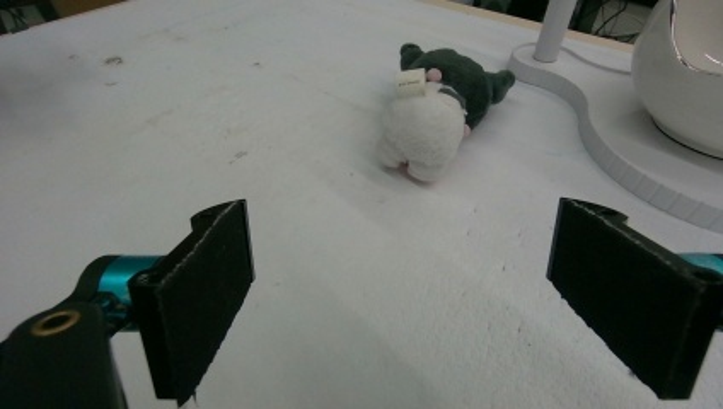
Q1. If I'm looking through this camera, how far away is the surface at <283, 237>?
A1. Somewhere near 0.203 meters.

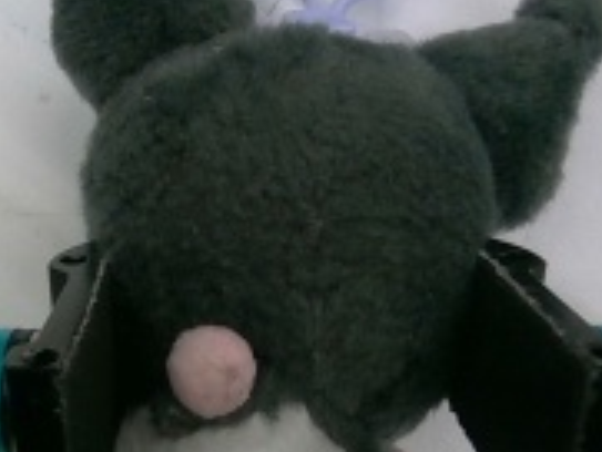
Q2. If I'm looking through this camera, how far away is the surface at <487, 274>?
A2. Somewhere near 0.087 meters.

